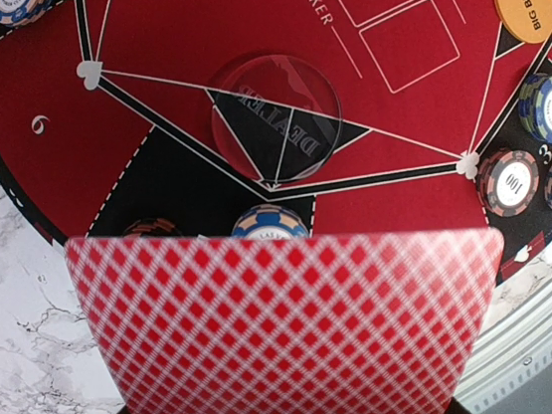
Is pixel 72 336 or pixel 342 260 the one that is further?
pixel 72 336

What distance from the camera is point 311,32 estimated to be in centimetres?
14.2

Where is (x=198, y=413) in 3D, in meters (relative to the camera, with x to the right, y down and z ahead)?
(-0.014, 0.037, 0.052)

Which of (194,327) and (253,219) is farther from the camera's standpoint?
(253,219)

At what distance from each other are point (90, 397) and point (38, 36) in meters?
0.28

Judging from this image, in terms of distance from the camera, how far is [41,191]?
165 mm

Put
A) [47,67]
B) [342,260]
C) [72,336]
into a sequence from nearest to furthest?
[342,260]
[47,67]
[72,336]

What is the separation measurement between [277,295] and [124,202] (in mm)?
151

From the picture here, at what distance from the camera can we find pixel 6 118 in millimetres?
149

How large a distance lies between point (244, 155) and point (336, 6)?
0.09 meters

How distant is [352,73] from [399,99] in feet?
0.09

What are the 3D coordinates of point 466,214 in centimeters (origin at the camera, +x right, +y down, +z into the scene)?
(11.2, 0.5, 17.6)

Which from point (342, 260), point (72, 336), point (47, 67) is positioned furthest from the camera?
point (72, 336)

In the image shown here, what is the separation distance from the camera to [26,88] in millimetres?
144

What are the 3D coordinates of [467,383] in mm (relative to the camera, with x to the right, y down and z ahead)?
(170, 159, 238)

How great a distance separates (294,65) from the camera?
14.6 centimetres

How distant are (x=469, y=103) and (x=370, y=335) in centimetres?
16.0

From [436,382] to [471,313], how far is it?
1.6cm

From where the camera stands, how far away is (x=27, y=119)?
151 millimetres

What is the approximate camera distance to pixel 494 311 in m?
0.21

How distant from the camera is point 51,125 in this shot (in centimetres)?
15.3

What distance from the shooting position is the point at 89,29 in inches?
5.38
